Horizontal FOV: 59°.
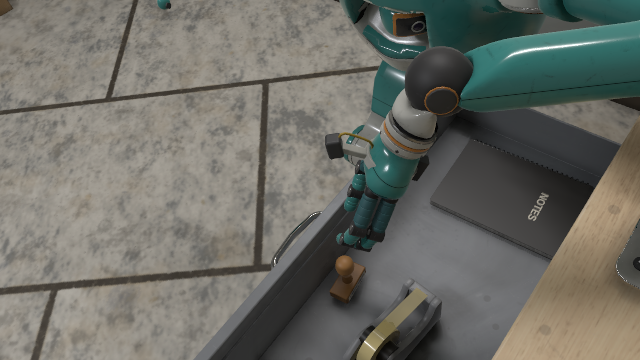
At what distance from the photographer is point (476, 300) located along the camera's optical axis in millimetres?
815

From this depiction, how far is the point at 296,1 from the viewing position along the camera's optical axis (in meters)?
2.551

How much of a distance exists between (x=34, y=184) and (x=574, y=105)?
6.454 ft

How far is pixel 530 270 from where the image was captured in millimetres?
831

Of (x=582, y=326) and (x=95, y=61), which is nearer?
(x=582, y=326)

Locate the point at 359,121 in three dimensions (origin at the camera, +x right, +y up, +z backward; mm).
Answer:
(144, 214, -2063)

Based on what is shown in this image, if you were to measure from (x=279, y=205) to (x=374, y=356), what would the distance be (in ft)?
3.876

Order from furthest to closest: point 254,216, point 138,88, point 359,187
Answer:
point 138,88 > point 254,216 > point 359,187

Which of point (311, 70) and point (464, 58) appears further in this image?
point (311, 70)

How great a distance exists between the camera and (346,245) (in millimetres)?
695

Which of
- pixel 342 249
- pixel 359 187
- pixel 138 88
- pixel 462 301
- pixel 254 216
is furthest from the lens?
pixel 138 88

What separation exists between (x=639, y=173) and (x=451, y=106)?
334 millimetres

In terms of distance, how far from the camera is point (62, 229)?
1.946 m

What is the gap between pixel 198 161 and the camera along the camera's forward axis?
205.0 centimetres

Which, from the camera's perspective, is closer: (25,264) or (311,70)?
(25,264)

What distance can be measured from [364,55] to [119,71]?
1048mm

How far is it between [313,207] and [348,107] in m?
0.458

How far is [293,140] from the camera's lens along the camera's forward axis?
205.0 cm

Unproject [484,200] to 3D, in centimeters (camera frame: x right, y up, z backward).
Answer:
(26.2, -3.3, -90.0)

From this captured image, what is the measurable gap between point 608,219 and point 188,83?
1.902 metres

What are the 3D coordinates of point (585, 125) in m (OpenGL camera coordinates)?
(0.900, 0.185, -1.916)

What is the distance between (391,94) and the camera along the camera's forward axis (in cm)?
135.1

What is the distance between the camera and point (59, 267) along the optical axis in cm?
185.3
